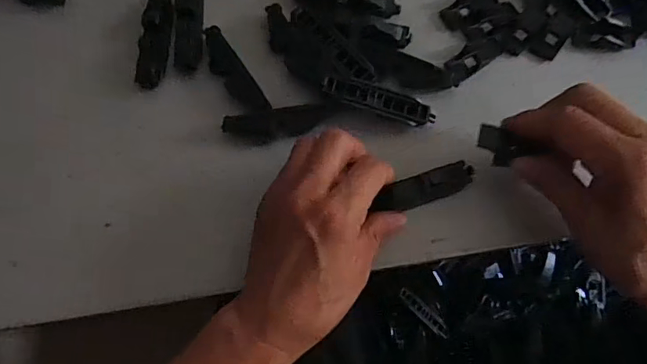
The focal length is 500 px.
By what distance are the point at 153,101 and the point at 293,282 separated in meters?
0.18

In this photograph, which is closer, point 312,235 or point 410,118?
point 312,235

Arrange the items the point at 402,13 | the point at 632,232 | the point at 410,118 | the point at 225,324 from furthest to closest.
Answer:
the point at 402,13 → the point at 410,118 → the point at 225,324 → the point at 632,232

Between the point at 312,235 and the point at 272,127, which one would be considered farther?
the point at 272,127

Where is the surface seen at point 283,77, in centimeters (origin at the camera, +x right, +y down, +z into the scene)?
(-2.8, -7.5, 35.5)

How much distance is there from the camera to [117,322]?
0.70 meters

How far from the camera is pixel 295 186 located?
0.28 m

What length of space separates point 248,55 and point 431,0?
5.68 inches

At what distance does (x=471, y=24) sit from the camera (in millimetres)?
361

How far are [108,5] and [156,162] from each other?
0.444ft

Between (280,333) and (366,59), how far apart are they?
0.19m

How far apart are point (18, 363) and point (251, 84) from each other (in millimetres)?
771

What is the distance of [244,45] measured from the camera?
0.36 m

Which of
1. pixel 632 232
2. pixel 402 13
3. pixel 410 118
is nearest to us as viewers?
pixel 632 232

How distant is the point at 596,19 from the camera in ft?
1.15

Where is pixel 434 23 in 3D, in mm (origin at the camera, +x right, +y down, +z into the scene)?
(83, -119, 369)

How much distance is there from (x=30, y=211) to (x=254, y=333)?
186 mm

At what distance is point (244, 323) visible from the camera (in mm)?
277

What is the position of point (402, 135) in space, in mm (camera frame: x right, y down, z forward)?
(53, -32, 334)

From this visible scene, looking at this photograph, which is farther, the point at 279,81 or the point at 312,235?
the point at 279,81

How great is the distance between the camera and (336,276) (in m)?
0.27

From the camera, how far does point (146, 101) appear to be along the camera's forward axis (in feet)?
1.19

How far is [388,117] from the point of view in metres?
0.34
